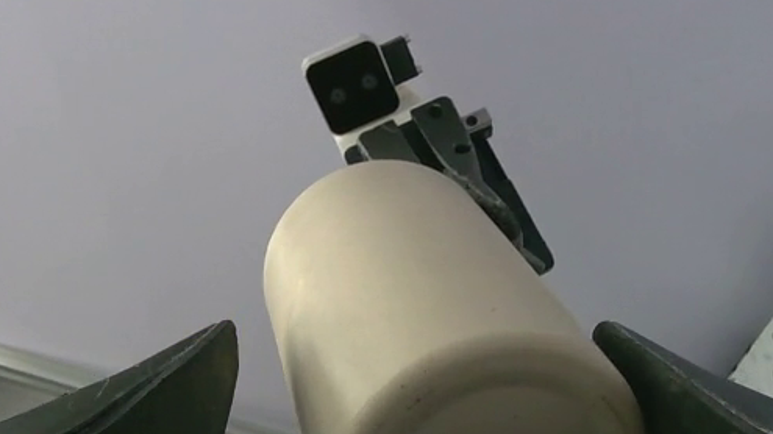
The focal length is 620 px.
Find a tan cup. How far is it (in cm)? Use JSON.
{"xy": [472, 430], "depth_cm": 9.8}
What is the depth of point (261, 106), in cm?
65.8
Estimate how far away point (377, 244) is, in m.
0.132
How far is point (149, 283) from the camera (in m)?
0.767
